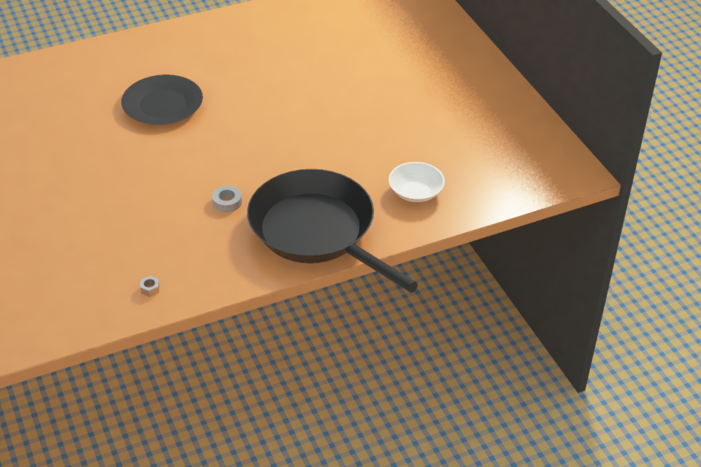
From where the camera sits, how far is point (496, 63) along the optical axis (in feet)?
8.894

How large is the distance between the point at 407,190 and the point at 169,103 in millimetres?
567

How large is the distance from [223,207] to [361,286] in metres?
0.834

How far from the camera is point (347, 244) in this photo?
228.9 centimetres

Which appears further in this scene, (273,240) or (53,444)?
(53,444)

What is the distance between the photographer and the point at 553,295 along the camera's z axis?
284.3 centimetres

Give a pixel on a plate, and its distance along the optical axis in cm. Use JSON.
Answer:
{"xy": [161, 99], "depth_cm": 260.1}

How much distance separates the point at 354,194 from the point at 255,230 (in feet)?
0.724

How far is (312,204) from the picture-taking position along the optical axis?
2.367 meters

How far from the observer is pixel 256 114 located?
8.446 feet

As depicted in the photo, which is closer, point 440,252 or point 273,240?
point 273,240

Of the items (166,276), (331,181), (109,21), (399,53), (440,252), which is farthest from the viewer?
(109,21)

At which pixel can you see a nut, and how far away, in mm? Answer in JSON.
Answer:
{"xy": [149, 282], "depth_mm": 2208}

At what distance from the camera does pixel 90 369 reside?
2.907m

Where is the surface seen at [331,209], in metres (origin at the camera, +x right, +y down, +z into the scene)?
(-0.036, -0.047, 2.358)

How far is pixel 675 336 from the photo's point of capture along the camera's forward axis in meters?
2.998

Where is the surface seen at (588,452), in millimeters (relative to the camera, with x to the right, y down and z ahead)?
(538, 495, 2747)

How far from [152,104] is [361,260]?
668 mm

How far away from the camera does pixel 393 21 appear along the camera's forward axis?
2827 mm
